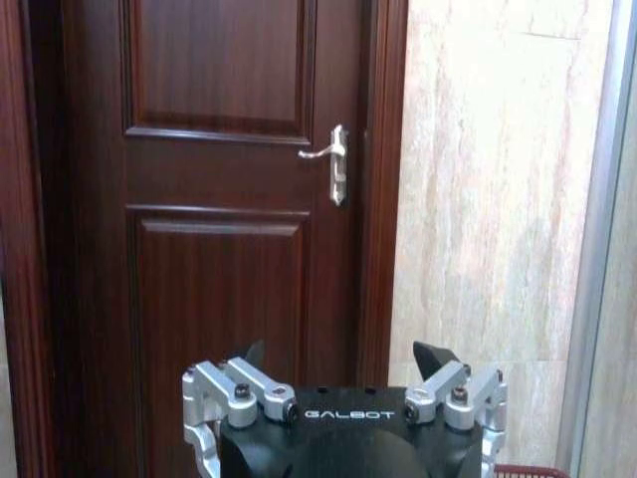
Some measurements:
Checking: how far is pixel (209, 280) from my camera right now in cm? 80.5cm
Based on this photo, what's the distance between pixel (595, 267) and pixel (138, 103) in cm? 111.6cm
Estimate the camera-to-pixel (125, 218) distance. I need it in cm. 76.3cm
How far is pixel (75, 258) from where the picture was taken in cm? 74.8cm
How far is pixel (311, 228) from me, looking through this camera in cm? 81.6cm
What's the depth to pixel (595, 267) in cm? 77.4cm
